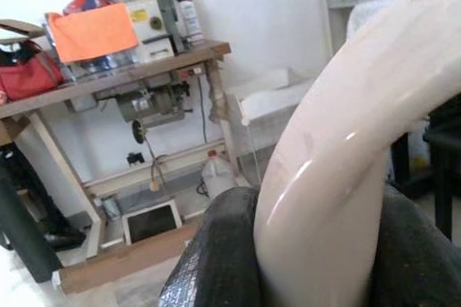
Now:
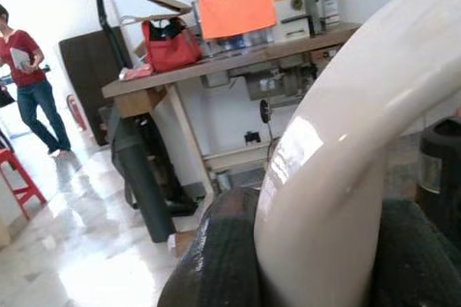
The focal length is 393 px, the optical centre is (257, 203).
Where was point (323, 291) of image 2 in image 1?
on the gripper
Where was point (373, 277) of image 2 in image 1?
on the gripper
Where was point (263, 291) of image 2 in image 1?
on the gripper
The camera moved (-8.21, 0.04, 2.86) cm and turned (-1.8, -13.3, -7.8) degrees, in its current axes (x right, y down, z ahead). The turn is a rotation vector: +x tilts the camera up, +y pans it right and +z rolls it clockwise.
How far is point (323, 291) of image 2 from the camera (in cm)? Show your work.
Match in image 1: it moves with the camera, so can't triangulate
Estimated depth ≈ 6.5 cm
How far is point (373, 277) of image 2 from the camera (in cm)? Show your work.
Match in image 1: it moves with the camera, so can't triangulate
Estimated depth ≈ 6.9 cm
